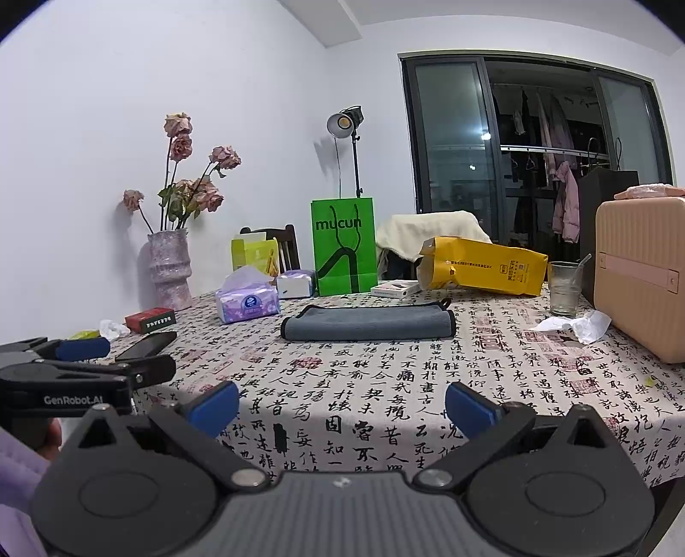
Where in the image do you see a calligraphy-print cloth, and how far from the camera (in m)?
(385,386), 0.372 m

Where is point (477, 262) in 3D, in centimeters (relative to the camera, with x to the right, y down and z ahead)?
(31.6, -11.0, 70.4)

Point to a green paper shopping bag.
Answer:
(343, 247)

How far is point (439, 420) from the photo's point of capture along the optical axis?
0.289 metres

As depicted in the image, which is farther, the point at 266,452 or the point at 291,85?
the point at 291,85

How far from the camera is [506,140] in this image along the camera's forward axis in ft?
9.164

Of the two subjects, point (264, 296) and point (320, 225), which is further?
point (320, 225)

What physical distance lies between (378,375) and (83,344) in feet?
1.107

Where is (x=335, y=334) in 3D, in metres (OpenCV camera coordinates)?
(-0.015, 0.043, 0.533)

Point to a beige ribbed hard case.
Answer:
(642,274)

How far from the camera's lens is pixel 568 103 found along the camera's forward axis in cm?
246.4

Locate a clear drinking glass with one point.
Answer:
(565, 289)

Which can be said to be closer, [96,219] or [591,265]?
[591,265]

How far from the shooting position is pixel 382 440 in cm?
29.8

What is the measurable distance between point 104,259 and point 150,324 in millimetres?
280

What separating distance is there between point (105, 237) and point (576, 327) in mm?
1115

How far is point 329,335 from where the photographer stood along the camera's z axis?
535 millimetres

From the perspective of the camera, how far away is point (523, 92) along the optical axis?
8.261 feet

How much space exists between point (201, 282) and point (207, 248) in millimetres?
134

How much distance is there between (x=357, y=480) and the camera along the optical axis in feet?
0.181

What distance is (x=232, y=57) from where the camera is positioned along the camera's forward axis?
109.3cm
